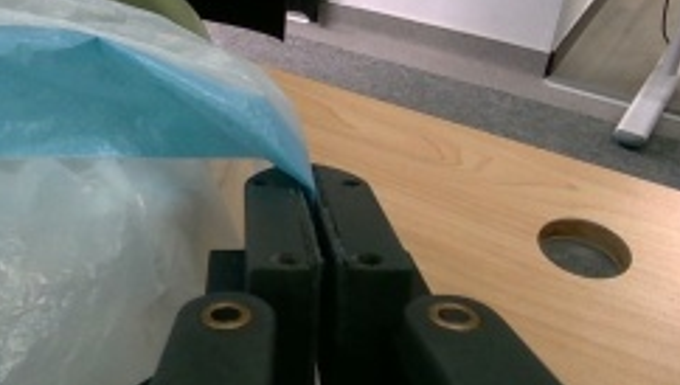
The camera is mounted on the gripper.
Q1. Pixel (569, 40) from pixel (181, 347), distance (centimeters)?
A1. approx 196.5 centimetres

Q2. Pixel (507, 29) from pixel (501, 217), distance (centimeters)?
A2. approx 148.9 centimetres

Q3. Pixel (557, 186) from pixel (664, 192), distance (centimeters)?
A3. approx 6.5 centimetres

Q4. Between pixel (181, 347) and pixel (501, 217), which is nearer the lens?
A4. Pixel (181, 347) is closest.

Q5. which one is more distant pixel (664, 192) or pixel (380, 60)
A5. That would be pixel (380, 60).

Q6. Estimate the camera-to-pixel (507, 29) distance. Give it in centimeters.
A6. Roughly 176.8 centimetres from the viewpoint.

